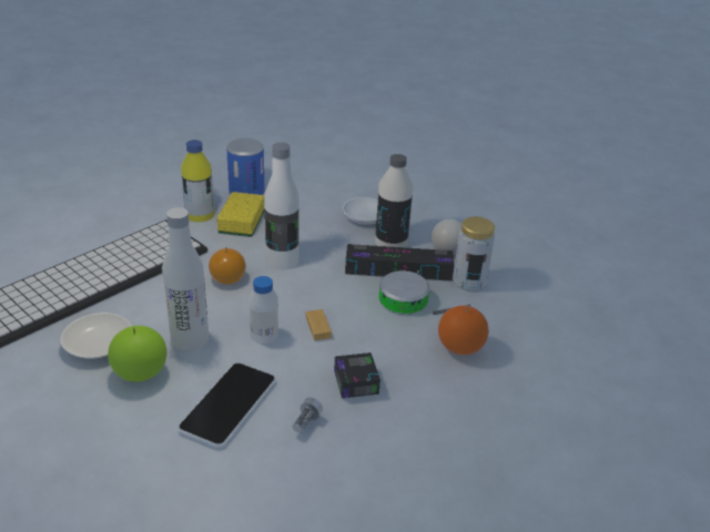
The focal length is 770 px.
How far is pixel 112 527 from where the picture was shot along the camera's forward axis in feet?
3.071

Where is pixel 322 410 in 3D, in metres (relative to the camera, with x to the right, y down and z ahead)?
(-0.046, 0.204, 1.090)

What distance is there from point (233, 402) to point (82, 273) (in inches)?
16.24

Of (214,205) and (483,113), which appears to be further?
(483,113)

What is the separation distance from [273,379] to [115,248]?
44.3 centimetres

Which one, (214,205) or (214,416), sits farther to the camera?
(214,205)

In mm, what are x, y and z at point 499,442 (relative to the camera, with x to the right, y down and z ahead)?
(201, 246, 1075)

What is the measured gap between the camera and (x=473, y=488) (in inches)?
39.70

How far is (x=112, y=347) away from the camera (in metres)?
1.106

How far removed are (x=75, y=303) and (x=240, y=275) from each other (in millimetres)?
270

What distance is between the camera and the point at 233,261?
51.77 inches

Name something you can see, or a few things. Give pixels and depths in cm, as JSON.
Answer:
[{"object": "block", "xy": [318, 325], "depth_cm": 124.5}, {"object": "bolt", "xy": [307, 413], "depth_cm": 107.4}, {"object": "bowl", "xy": [92, 334], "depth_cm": 121.8}, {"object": "phone", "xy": [226, 405], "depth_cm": 109.9}]

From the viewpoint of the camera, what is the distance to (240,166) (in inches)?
60.43

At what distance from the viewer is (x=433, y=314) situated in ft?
4.272

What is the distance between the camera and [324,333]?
123.0cm

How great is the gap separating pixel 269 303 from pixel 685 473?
634mm

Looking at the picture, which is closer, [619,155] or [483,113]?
[619,155]

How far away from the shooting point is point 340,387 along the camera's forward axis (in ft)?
3.727
